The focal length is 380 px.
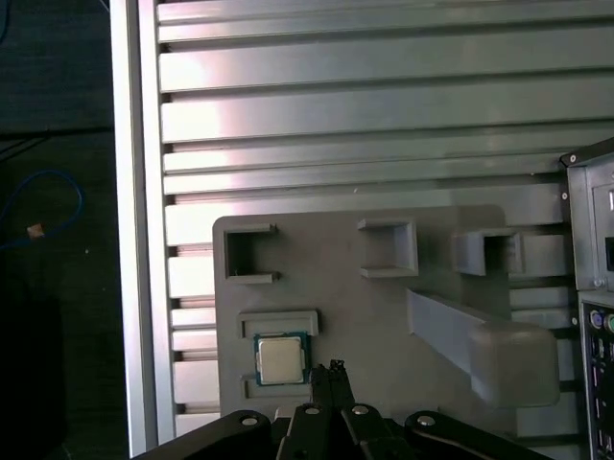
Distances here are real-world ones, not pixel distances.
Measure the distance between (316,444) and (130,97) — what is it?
29.5 centimetres

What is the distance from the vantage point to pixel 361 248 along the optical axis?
11.14 inches

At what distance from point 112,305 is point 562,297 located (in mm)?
1202

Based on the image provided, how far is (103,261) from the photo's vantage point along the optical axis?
1.18 meters

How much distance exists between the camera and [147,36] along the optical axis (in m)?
0.30

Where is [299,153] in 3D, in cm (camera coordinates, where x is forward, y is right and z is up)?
(29.4, -0.6, 6.3)

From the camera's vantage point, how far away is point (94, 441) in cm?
115.8

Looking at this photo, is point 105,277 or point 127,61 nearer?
point 127,61

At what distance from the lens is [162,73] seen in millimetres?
297

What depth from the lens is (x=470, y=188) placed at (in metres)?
0.29

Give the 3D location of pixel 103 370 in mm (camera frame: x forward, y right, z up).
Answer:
(1161, -632, -420)

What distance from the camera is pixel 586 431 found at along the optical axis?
0.922ft

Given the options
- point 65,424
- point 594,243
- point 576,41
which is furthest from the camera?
point 65,424

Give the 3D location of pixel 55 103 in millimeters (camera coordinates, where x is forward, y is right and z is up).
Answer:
(1209, -814, 426)

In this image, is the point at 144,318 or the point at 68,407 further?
the point at 68,407

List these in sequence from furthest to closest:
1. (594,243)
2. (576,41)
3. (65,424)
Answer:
1. (65,424)
2. (576,41)
3. (594,243)

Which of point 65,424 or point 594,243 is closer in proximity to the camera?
point 594,243

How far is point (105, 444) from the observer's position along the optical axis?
1.16 m

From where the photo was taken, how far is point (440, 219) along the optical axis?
28.4 cm

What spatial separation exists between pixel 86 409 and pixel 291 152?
1.25 meters

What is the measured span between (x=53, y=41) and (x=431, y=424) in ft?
5.12

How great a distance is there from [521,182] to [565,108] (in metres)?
0.07

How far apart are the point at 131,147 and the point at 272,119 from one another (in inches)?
4.41
